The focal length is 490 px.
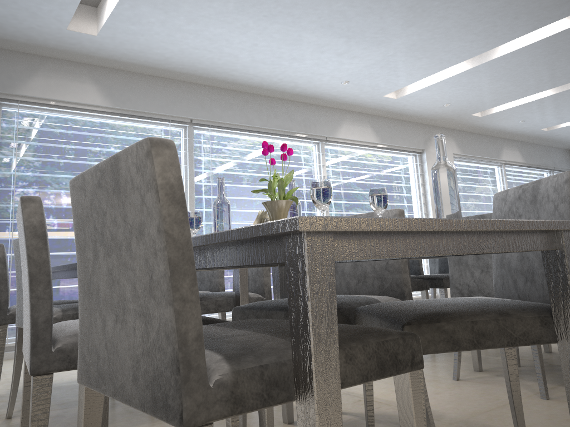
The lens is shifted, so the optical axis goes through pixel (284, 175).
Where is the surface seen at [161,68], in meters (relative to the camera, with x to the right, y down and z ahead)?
(-1.17, -1.02, 4.68)

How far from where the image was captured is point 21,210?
1082 millimetres

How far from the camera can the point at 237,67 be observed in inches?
188

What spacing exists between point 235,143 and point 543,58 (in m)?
3.29

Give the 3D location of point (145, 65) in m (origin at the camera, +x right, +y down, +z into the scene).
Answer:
(-1.31, -1.02, 4.61)

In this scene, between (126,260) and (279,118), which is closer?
(126,260)

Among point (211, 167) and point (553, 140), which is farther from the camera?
point (553, 140)

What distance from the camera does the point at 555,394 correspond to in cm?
202

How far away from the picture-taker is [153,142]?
0.67m

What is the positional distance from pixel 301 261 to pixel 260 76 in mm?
4509

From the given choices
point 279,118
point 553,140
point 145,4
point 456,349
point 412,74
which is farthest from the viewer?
point 553,140

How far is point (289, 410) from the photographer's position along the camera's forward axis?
6.02 ft

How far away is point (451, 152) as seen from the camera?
24.1ft

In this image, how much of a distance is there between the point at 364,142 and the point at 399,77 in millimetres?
1315

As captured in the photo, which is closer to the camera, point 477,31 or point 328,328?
point 328,328

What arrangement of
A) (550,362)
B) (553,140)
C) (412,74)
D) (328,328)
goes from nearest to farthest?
(328,328), (550,362), (412,74), (553,140)

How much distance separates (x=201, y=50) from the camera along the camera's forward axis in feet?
14.3

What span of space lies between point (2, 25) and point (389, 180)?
15.8 ft

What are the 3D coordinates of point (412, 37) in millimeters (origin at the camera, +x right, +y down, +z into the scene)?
(1120, -1210, 4334)

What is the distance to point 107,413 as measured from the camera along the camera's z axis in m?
1.48

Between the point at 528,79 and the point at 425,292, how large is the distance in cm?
353

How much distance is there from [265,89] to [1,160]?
2629 millimetres

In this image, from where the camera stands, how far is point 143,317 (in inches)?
27.6
